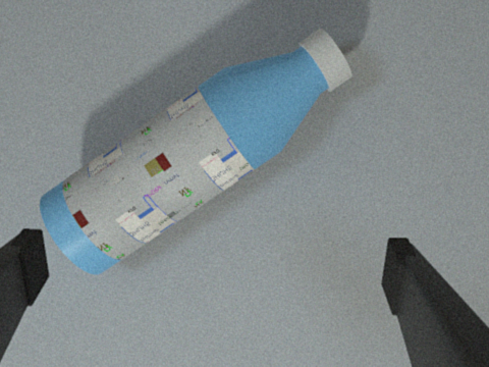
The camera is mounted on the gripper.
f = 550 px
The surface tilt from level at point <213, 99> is 16 deg.
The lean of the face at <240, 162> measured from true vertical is 26 deg.
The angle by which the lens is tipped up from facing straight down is 15 deg.
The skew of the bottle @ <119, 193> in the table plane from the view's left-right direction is 32 deg.
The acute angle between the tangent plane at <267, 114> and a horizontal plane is 39 deg.
